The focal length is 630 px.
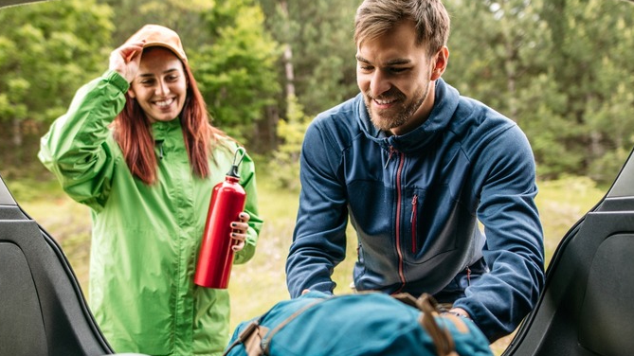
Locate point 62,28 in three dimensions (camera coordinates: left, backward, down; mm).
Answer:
(2907, -7191, -1701)

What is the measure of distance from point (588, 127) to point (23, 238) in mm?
7240

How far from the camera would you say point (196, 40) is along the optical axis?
851 centimetres

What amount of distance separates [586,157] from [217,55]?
470 centimetres

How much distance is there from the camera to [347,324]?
989 millimetres

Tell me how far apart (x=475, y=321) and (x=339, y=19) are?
7794mm

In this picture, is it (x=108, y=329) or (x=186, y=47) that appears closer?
(x=108, y=329)

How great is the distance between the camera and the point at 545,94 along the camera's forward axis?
7.85m

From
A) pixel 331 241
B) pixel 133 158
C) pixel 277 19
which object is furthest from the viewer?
pixel 277 19

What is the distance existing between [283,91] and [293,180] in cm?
167

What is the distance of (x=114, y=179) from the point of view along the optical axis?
210cm

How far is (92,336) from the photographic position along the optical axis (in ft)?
5.77

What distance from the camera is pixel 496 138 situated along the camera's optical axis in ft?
5.44

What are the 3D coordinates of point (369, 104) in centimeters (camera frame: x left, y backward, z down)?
(-14, -174, -20)

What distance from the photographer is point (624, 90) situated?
7436 mm

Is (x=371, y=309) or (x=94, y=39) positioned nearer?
(x=371, y=309)

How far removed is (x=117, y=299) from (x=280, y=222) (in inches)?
221

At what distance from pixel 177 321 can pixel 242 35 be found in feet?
21.1

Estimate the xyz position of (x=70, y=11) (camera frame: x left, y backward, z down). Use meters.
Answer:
(2.82, -7.21, -1.90)

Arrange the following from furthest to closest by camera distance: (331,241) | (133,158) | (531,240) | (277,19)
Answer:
(277,19) → (133,158) → (331,241) → (531,240)

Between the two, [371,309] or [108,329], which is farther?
[108,329]

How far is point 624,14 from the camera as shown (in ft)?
24.8

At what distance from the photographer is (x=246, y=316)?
20.4 feet
